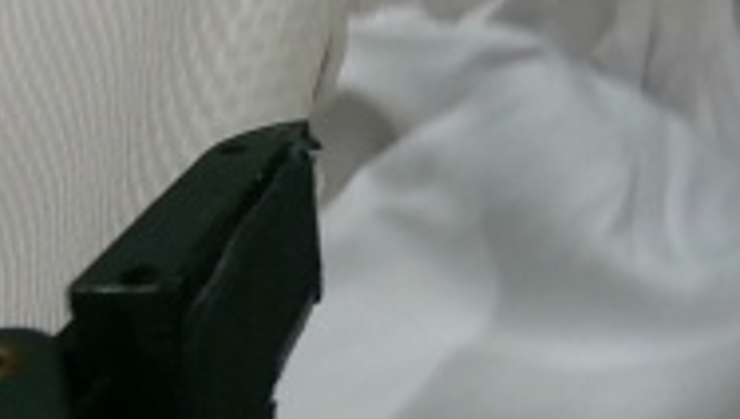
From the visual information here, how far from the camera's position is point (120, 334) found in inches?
2.83

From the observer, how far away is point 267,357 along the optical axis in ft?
0.29

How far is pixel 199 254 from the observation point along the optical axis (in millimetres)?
75

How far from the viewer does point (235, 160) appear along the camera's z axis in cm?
9.3

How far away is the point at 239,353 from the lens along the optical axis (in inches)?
3.20

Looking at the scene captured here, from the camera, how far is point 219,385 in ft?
0.25

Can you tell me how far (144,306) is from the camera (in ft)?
0.23

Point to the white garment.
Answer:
(591, 310)

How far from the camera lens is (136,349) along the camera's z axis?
72 mm
